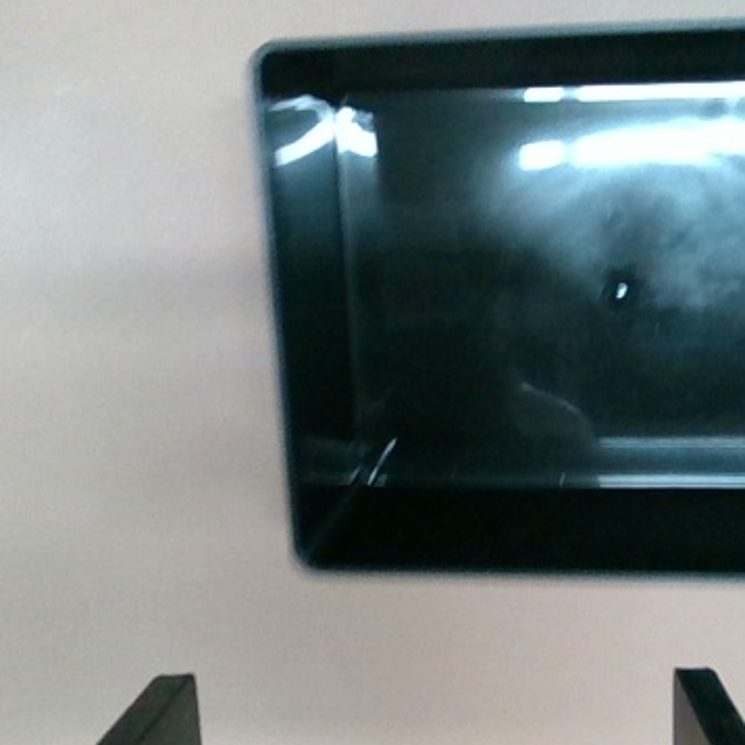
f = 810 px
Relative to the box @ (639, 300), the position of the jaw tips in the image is lower.
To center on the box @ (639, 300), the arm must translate right.
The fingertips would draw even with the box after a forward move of 11.6 inches.
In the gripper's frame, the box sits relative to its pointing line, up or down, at 3.0 inches up.
